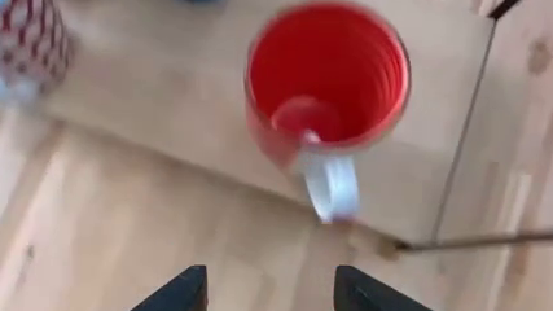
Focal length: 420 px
Is the mug located at (329,71) higher or lower than the gripper's aim point in the wrist camera, and by what distance? Roughly is fine. Write numbers in words.
Answer: five centimetres up
Sideways, where's the mug located at (329,71) compared to the fingertips? Roughly is fine. Write numbers in words.
Answer: five centimetres right
How deep is the mug located at (329,71) relative to the fingertips, in the gripper's pointing direction? Roughly is fine. Write numbers in words.
Answer: nineteen centimetres
